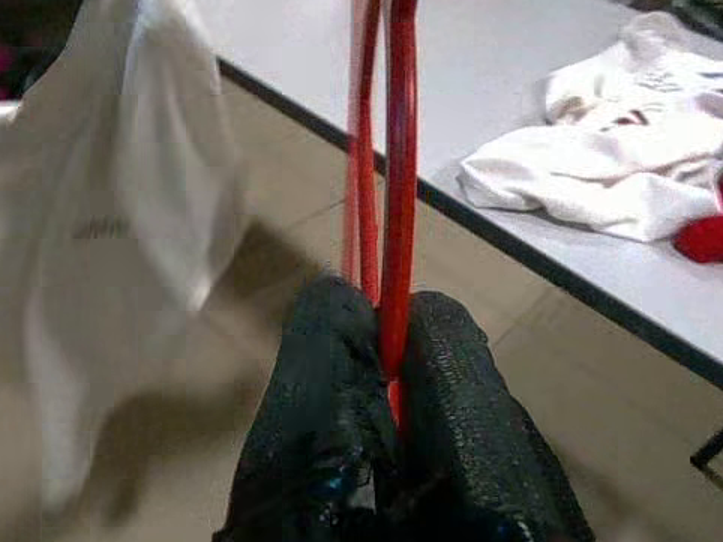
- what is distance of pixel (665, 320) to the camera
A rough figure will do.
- It's about 35 cm away.
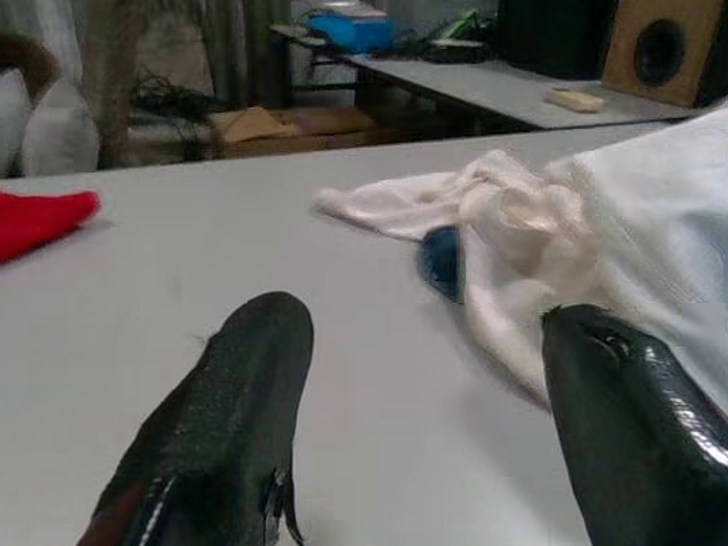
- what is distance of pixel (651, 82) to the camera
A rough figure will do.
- It's about 98 cm away.
